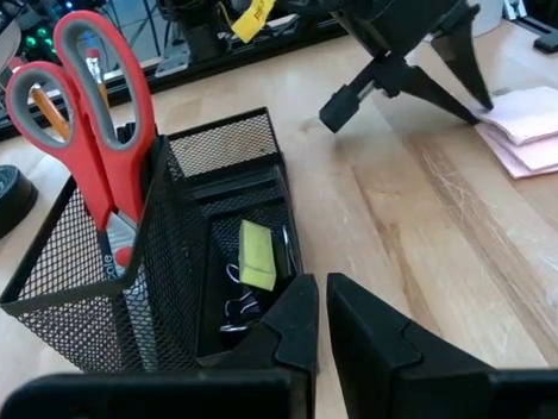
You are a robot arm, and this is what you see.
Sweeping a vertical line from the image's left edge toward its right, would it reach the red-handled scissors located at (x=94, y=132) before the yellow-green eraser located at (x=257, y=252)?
Yes

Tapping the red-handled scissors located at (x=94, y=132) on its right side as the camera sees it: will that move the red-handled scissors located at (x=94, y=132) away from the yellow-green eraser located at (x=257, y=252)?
Yes

